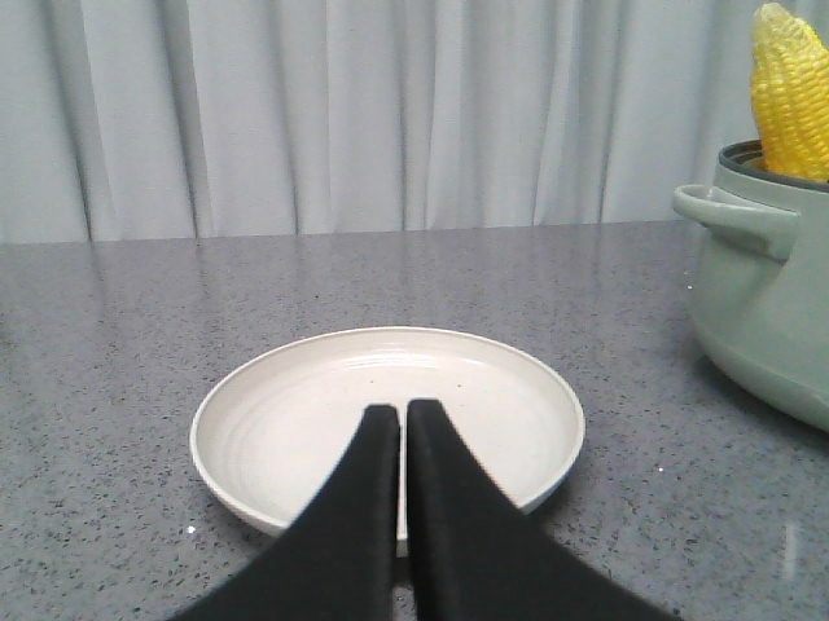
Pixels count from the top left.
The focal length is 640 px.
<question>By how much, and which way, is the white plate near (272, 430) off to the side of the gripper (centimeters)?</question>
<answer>left 7 centimeters</answer>
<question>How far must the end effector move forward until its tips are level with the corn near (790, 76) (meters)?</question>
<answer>0.23 meters</answer>
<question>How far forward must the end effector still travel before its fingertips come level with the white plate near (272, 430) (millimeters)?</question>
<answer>197 millimeters</answer>
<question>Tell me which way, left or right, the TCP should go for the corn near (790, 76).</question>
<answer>right</answer>
